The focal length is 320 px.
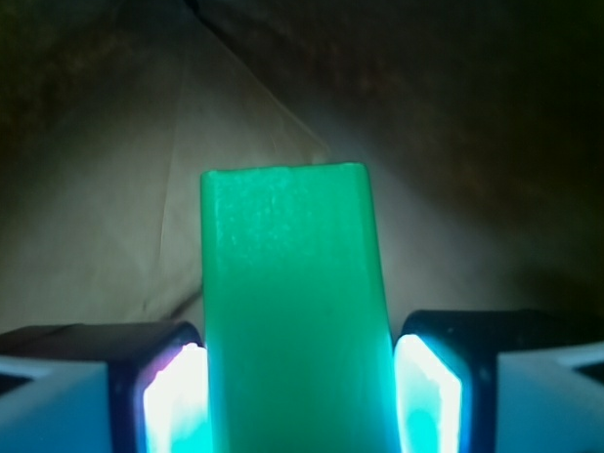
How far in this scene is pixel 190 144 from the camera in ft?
0.394

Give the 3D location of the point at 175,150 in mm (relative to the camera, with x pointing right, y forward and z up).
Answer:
(-47, 119, 29)

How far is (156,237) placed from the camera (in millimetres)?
110

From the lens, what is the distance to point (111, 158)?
0.375ft

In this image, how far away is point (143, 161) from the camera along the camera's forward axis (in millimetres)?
116

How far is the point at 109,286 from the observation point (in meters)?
0.104

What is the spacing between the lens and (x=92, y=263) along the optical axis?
4.11 inches

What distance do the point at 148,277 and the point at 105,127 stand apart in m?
0.061

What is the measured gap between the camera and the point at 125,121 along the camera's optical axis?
0.389ft

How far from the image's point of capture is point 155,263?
0.353 ft

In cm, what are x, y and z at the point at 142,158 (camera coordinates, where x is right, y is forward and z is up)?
(-5.9, 11.6, 2.5)

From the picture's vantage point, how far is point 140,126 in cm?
11.9

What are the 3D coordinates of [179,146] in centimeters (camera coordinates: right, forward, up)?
(-4.6, 11.9, 3.0)
